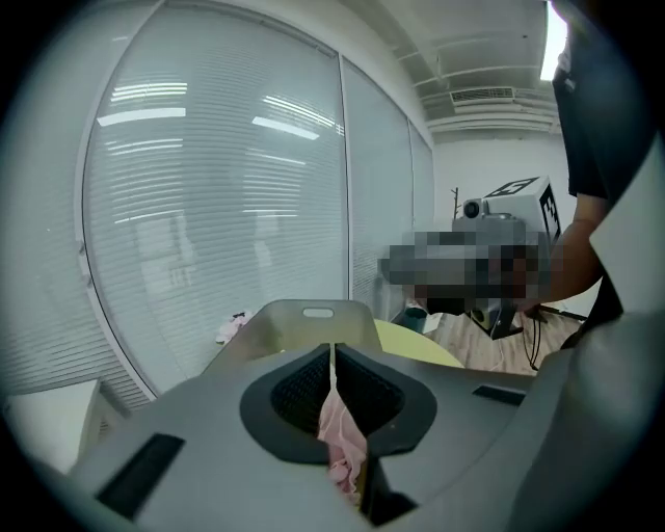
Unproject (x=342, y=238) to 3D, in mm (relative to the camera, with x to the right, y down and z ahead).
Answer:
(59, -164, 874)

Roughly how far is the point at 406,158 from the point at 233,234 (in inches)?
66.55

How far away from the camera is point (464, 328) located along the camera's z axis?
1.42 metres

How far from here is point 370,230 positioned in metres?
1.03

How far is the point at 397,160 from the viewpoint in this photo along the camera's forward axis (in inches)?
46.38

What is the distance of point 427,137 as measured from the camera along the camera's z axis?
1.78 metres

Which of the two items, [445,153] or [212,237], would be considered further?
[445,153]

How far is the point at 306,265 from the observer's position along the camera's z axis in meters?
0.73

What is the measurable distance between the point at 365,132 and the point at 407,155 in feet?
2.62

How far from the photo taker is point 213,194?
0.41m

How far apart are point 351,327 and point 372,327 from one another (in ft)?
0.24

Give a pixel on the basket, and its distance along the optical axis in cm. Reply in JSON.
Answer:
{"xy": [311, 318], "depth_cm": 40.6}

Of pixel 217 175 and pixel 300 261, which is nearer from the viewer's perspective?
pixel 217 175

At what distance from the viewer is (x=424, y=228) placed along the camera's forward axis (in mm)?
1955

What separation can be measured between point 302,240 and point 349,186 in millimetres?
418

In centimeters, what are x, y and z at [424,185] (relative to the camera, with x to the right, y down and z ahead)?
(124.1, -110.3, 178.6)

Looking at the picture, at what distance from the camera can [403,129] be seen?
121.6 centimetres

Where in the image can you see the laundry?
(341, 430)
